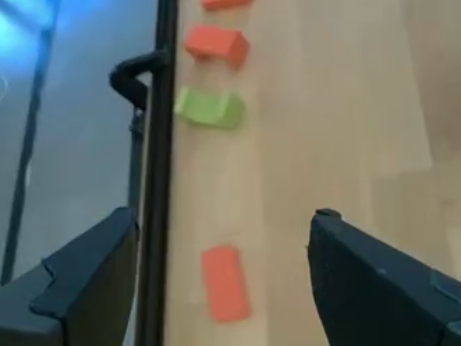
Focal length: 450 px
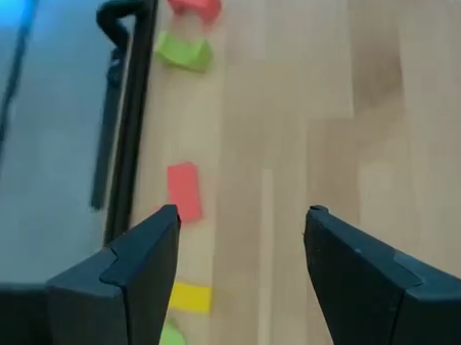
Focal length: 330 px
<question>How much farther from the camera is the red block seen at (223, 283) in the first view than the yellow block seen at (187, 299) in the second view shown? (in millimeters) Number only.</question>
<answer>64</answer>
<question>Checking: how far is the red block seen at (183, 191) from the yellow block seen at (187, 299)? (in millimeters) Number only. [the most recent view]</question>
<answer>110</answer>
